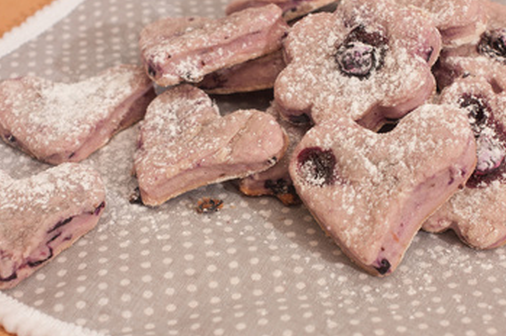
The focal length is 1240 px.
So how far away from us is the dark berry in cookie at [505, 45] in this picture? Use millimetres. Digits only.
450
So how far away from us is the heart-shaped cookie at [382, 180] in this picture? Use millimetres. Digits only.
403
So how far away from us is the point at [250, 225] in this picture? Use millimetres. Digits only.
429
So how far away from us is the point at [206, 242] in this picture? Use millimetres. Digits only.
422
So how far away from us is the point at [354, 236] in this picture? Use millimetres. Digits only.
401
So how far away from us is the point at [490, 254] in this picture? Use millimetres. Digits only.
416
